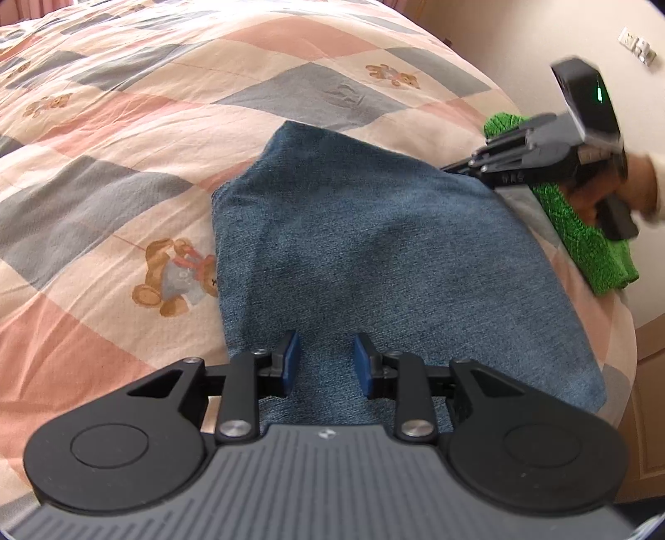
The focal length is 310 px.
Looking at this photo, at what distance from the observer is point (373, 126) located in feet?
0.983

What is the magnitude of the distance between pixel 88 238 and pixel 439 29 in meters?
2.229

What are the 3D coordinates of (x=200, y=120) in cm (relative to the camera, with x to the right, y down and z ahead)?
(-12.1, -13.5, 25.2)

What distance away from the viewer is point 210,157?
0.224 metres

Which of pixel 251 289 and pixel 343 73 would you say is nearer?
pixel 251 289

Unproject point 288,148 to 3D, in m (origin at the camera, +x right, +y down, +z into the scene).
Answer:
(-0.026, -0.076, 0.193)

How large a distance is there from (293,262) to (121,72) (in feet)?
1.285

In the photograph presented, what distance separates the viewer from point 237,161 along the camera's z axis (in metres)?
0.226

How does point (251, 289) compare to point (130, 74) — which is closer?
point (251, 289)

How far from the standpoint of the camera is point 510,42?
3.570 feet

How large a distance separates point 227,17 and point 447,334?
1.869 ft

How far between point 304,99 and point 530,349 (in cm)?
31.1

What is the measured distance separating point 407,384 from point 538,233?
29.9 centimetres

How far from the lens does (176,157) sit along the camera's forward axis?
0.715 feet

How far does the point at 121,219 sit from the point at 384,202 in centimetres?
18.2

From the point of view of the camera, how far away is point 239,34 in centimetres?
32.9

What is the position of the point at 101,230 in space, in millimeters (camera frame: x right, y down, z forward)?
(-158, -23, 173)

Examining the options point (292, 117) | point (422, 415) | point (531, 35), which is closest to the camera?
point (422, 415)

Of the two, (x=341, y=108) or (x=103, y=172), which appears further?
(x=341, y=108)

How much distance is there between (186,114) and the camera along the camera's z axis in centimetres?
25.7

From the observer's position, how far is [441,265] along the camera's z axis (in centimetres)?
17.7

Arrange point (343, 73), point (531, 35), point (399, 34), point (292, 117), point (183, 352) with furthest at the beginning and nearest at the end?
point (531, 35)
point (399, 34)
point (343, 73)
point (292, 117)
point (183, 352)

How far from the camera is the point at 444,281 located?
0.173 meters
